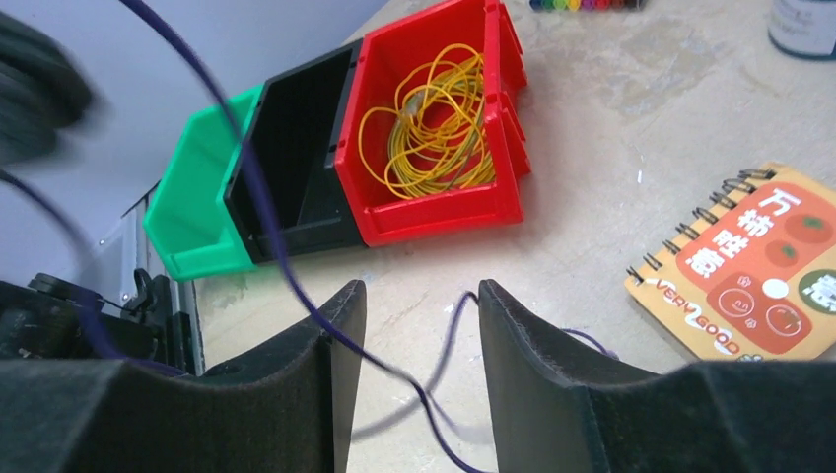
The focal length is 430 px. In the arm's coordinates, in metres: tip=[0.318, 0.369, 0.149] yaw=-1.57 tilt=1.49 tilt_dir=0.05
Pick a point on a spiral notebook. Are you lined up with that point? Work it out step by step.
Spiral notebook: at (735, 285)
Going straight down, the gripper lands at: (534, 381)
Offset right in the picture ≈ 0.111 m
Offset up in the picture ≈ 0.029 m
Picture right, in the arm's axes = (cos(yaw), sin(yaw)) = (cos(-1.57), sin(-1.57)) = (0.001, -1.000)
Picture up, in the arm's axes = (-sin(yaw), cos(yaw)) = (1.000, 0.001)
Move = offset right × picture right + offset up × picture up = 0.111 × (0.001, -1.000) + 0.029 × (1.000, 0.001) = (0.029, -0.111) m
New position = tip + move = (0.318, 0.369) + (0.029, -0.111) = (0.347, 0.258) m
Length of the move = √(0.029² + (-0.111)²) = 0.115 m
Lined up (within 0.02 m)? 0.115 ≥ 0.02, so no
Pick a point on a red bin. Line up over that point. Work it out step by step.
Red bin: at (471, 22)
Going straight down, the gripper lands at: (534, 381)
Offset right in the picture ≈ 0.008 m, after correcting for the viewing angle (in raw pixels, the point is left of the landing spot)
Offset up in the picture ≈ 0.259 m
Picture right, in the arm's axes = (cos(yaw), sin(yaw)) = (cos(-1.57), sin(-1.57)) = (0.001, -1.000)
Picture up, in the arm's axes = (-sin(yaw), cos(yaw)) = (1.000, 0.001)
Move = offset right × picture right + offset up × picture up = 0.008 × (0.001, -1.000) + 0.259 × (1.000, 0.001) = (0.259, -0.008) m
New position = tip + move = (0.318, 0.369) + (0.259, -0.008) = (0.577, 0.361) m
Length of the move = √(0.259² + (-0.008)²) = 0.259 m
Already lined up (within 0.02 m)? 0.259 ≥ 0.02, so no
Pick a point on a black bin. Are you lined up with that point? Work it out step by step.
Black bin: at (300, 110)
Going straight down, the gripper lands at: (534, 381)
Offset right in the picture ≈ -0.186 m
Offset up in the picture ≈ 0.281 m
Picture right, in the arm's axes = (cos(yaw), sin(yaw)) = (cos(-1.57), sin(-1.57)) = (0.001, -1.000)
Picture up, in the arm's axes = (-sin(yaw), cos(yaw)) = (1.000, 0.001)
Move = offset right × picture right + offset up × picture up = -0.186 × (0.001, -1.000) + 0.281 × (1.000, 0.001) = (0.281, 0.186) m
New position = tip + move = (0.318, 0.369) + (0.281, 0.186) = (0.599, 0.555) m
Length of the move = √(0.281² + 0.186²) = 0.337 m
Lined up (within 0.02 m)? 0.337 ≥ 0.02, so no
